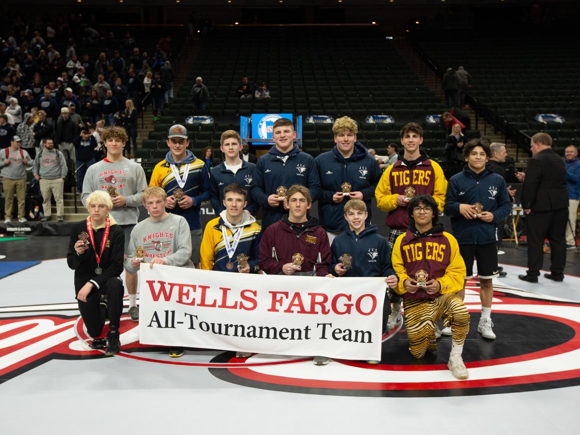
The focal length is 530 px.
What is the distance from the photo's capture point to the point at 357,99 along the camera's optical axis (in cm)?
1748

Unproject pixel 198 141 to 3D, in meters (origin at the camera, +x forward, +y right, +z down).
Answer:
(13.65, -2.36, -1.96)

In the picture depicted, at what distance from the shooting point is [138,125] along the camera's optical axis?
17.0 meters

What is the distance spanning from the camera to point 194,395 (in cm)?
364

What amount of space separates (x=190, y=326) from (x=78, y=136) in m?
8.89

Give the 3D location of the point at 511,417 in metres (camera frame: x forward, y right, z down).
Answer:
(3.35, 1.39, 1.25)

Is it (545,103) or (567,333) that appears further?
(545,103)

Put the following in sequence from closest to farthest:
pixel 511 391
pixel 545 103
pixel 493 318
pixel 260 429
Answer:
pixel 260 429 < pixel 511 391 < pixel 493 318 < pixel 545 103

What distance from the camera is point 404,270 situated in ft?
14.5

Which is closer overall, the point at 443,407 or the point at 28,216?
the point at 443,407

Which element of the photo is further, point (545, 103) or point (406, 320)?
point (545, 103)

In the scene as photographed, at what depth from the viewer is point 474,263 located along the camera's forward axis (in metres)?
8.38

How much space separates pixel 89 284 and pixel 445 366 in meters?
2.99

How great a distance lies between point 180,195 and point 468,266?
279cm

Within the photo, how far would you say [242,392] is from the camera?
370 cm

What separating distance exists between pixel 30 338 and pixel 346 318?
9.48 feet

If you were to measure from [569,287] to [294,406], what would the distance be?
491cm

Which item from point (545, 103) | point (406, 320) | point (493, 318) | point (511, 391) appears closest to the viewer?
point (511, 391)

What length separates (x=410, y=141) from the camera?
4890mm

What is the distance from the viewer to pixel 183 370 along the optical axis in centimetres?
413

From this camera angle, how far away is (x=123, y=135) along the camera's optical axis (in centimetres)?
524

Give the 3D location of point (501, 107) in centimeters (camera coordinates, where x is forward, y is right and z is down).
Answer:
(1699, 673, -351)

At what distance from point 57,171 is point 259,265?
817cm
